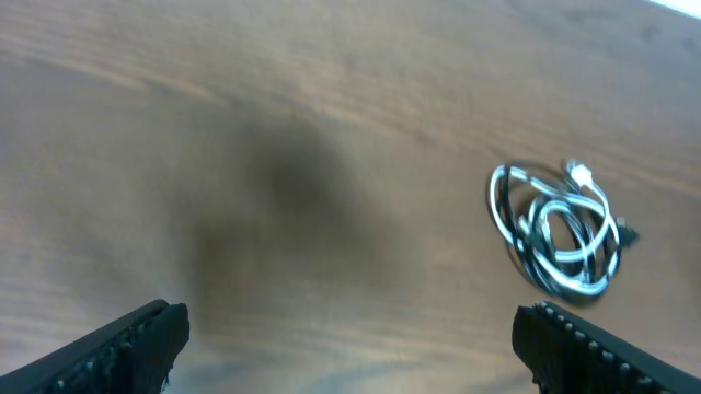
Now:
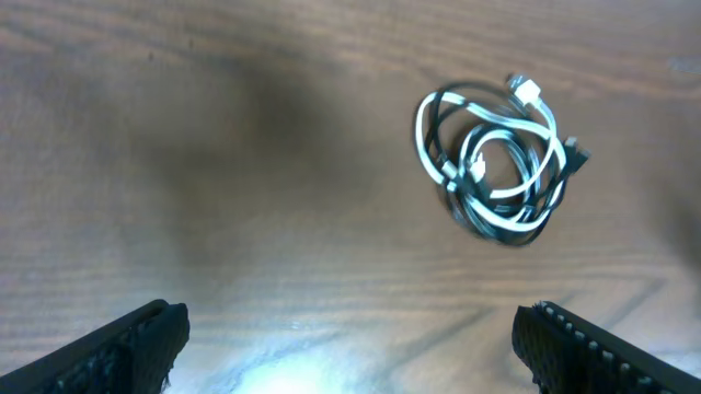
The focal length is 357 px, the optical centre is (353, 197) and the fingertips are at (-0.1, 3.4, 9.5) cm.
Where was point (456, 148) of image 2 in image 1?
[523, 213]
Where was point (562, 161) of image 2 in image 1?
[616, 235]
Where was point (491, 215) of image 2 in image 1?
[556, 273]
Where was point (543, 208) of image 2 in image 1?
[602, 274]
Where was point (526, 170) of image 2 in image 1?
[583, 239]
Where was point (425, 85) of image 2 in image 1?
[495, 161]
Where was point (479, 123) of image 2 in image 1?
[541, 195]
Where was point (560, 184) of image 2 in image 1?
[614, 255]
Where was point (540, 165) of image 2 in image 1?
[595, 237]
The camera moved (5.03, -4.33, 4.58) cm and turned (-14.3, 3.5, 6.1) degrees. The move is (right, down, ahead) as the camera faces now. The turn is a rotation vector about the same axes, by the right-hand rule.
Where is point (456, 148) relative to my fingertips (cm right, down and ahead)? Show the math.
In image 1: (523, 213)
Lens distortion: small
Without the rotation = (523, 213) rotated by (14.3, -3.5, -6.1) degrees = (497, 107)
Parallax in x = 497 - 456 = 41 px
Pixels from centre = 497 - 353 = 144 px
Depth = (focal length × move right - pixels from centre × move ahead) / parallax = (357 × 5.03 - 144 × 4.58) / 41 = (1795.71 - 659.52) / 41 = 1136.19 / 41 = 27.7 cm
Right of the camera = (x - centre x) × depth / focal length = (456 - 353) × 27.7 / 357 = 8.0 cm
Down from the camera = (y - centre y) × depth / focal length = (148 - 197) × 27.7 / 357 = -3.8 cm
Offset = (right, down, depth) - fingertips = (8.0, -3.8, 27.7) - (-0.1, 3.4, 9.5) = (8.1, -7.2, 18.2) cm
Would closing now pinch that exact spot? no
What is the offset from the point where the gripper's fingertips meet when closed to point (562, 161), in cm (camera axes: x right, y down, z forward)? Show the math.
In image 1: (616, 235)
Lens distortion: small
Without the rotation = (616, 235) rotated by (14.3, -3.5, -6.1) degrees = (585, 119)
Parallax in y = 119 - 161 = -42 px
Pixels from centre = 119 - 197 = -78 px
Depth = (focal length × move down - pixels from centre × move ahead) / parallax = (357 × (-4.33) - (-78) × 4.58) / (-42) = (-1545.81 - (-357.24)) / (-42) = -1188.57 / (-42) = 28.3 cm
Right of the camera = (x - centre x) × depth / focal length = (562 - 353) × 28.3 / 357 = 16.6 cm
Down from the camera = (y - centre y) × depth / focal length = (161 - 197) × 28.3 / 357 = -2.9 cm
Offset = (right, down, depth) - fingertips = (16.6, -2.9, 28.3) - (-0.1, 3.4, 9.5) = (16.7, -6.3, 18.8) cm
Would closing now pinch that exact spot? no
